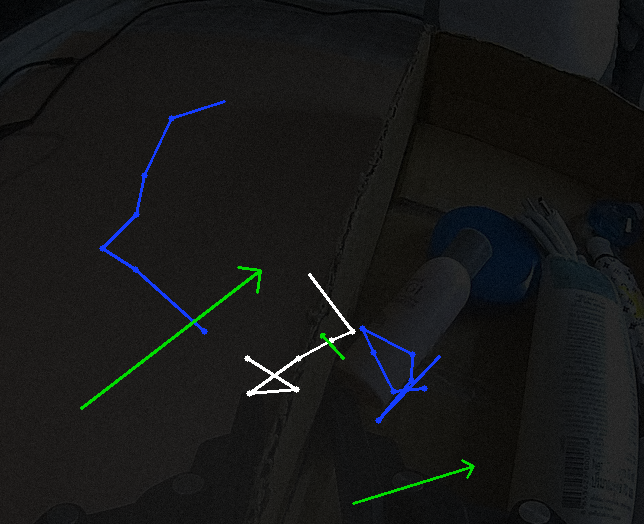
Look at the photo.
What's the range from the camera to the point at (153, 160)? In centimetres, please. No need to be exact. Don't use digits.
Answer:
Twenty-one centimetres.
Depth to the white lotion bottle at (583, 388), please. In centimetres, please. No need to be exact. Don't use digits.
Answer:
Eleven centimetres.
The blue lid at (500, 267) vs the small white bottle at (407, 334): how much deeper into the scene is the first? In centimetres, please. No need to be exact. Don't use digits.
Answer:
Three centimetres.
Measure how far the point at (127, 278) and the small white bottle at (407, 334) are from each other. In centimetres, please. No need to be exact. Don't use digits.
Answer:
Eleven centimetres.
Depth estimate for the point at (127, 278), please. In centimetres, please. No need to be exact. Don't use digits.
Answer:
Sixteen centimetres.
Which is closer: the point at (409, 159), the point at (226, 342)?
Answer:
The point at (226, 342).
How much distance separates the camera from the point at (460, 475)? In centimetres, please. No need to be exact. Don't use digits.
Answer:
Twelve centimetres.
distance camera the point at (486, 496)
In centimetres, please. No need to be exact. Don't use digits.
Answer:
Eleven centimetres.
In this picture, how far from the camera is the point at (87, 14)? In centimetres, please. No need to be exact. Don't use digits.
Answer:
Thirty-five centimetres.
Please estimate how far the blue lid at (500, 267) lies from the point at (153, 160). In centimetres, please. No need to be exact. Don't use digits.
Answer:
Eighteen centimetres.
